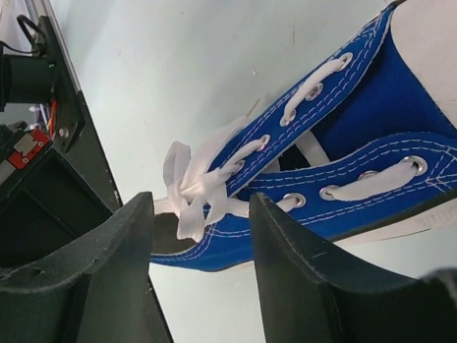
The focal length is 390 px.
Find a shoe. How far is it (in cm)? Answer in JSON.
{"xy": [388, 144], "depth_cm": 14.5}
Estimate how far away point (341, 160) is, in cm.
15.1
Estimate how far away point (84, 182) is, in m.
0.209
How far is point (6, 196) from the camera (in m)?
0.170
